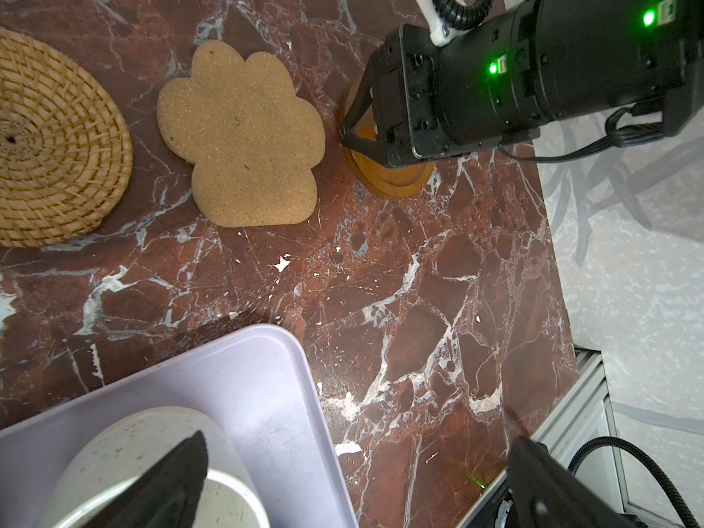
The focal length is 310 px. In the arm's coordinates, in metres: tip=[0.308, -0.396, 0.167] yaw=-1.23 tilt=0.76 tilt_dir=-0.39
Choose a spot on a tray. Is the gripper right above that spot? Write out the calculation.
Tray: at (259, 385)
Where the gripper would land: (236, 368)
Gap right in the image ~ 0.017 m
Gap up in the image ~ -0.013 m
Image right, in the arm's axes = (cos(yaw), sin(yaw)) = (cos(-1.23), sin(-1.23)) = (0.334, -0.942)
Image up, in the arm's axes = (-sin(yaw), cos(yaw)) = (0.942, 0.334)
Move = gap right * image right + gap up * image up = 0.017 * (0.334, -0.942) + (-0.013) * (0.942, 0.334) = (-0.007, -0.020) m
New position = tip + move = (0.308, -0.396) + (-0.007, -0.020) = (0.301, -0.416) m
Length of the move = sqrt((-0.007)**2 + (-0.020)**2) = 0.021 m
Lined up (within 0.02 m)? 0.021 >= 0.02, so no
